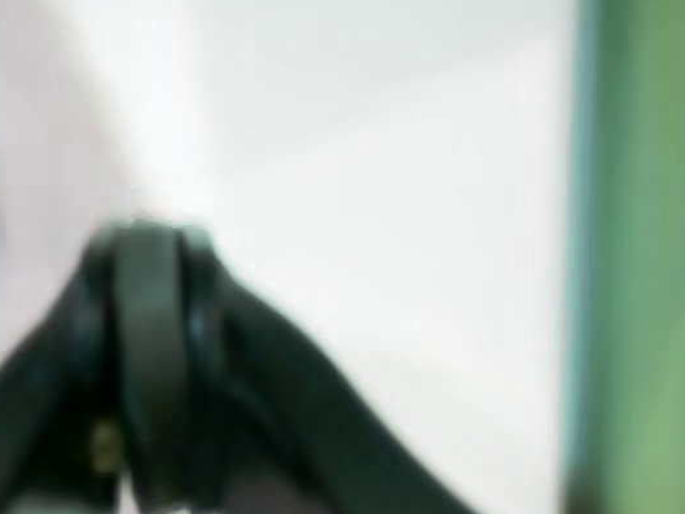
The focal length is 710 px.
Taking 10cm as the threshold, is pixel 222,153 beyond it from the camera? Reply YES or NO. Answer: YES.
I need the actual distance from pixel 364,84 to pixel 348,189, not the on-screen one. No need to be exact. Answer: 3cm.
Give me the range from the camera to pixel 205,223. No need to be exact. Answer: 18cm.
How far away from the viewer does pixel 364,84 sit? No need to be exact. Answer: 19cm.
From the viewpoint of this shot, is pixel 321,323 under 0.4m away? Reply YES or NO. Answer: YES.
